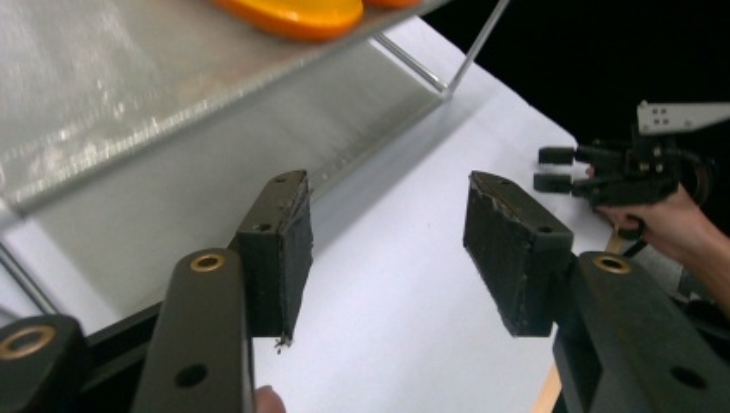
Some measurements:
Prompt: Give me the depth of the surface at (586,167). Use a full sentence.
Response: The surface at (586,167) lies at roughly 50.7 centimeters from the camera.

Prompt: Camera-to-surface at (408,326) range? Use a full sentence.
Response: The surface at (408,326) has a depth from the camera of 33.2 centimeters.

Prompt: Compute the depth of the surface at (129,193) in camera coordinates. Use a full sentence.
Response: Relative to the camera, the surface at (129,193) sits at a depth of 31.8 centimeters.

Prompt: What is the depth value of the surface at (307,160)? Use a full sentence.
Response: The surface at (307,160) is at a depth of 38.8 centimeters.

Prompt: Need depth of the surface at (606,214) from the camera. Use a full sentence.
Response: In this image, the depth of the surface at (606,214) is roughly 46.0 centimeters.

Prompt: Quick one: the surface at (49,152) nearer the lens than the surface at (145,331)?
Response: No.

